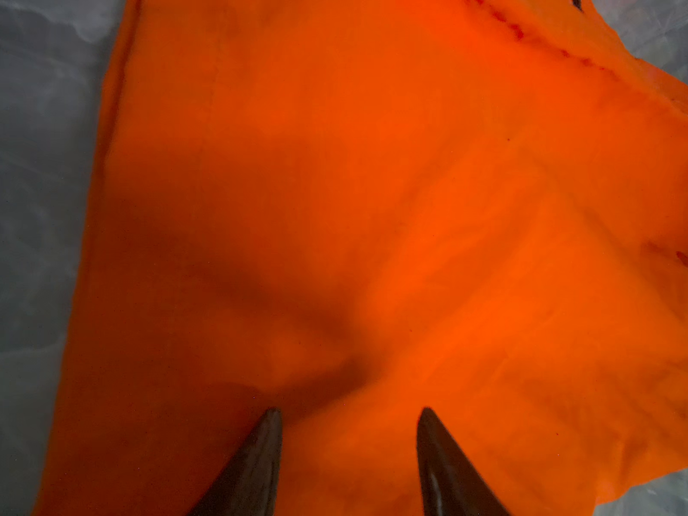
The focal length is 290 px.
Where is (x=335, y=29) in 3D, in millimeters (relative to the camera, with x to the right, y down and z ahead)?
(-3, -76, 103)

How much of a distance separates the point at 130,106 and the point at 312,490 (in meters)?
0.12

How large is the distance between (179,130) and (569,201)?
18.2 cm

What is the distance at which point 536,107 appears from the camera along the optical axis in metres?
0.15

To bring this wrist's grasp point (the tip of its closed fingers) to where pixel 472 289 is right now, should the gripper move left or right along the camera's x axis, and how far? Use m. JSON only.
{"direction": "right", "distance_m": 0.054}

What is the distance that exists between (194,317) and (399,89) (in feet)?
0.34

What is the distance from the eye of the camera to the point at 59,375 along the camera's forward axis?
74mm

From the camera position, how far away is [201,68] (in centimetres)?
8.7

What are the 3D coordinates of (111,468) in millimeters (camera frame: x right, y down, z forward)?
(-59, 51, 74)

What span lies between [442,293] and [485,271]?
2.5 centimetres

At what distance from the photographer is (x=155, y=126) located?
0.08 metres

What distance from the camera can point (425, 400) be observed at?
0.378 ft

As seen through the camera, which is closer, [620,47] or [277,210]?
[277,210]

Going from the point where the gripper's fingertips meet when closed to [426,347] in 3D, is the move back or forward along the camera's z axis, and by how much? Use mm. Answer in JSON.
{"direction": "forward", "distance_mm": 21}

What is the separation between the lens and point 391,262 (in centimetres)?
10.9

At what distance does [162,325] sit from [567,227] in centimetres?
18.3

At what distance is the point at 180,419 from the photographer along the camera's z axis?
81 mm

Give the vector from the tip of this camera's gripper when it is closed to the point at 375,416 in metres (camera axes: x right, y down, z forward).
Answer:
(0.010, 0.003, 0.011)

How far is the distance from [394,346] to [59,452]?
97mm

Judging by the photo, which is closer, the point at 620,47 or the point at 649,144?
the point at 620,47

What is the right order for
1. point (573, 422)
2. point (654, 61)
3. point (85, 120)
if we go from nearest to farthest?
point (85, 120)
point (573, 422)
point (654, 61)

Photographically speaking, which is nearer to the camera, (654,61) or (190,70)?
(190,70)

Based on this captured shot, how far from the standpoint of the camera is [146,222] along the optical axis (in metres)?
0.08

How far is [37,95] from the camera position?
0.245 ft

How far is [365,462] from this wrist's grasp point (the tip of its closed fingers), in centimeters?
2.1

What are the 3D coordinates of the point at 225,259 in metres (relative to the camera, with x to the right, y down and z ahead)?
(-0.036, 0.001, 0.088)

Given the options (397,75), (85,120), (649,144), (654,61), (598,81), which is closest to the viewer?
(85,120)
